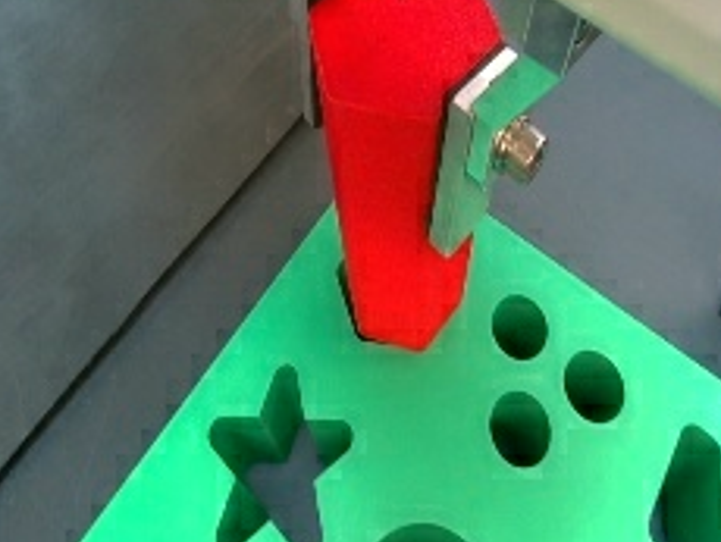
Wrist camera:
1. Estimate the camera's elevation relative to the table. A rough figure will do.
The camera is at 23 cm.
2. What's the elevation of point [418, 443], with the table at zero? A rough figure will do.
It's 5 cm up.
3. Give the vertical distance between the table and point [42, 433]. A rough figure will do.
Its height is 0 cm.
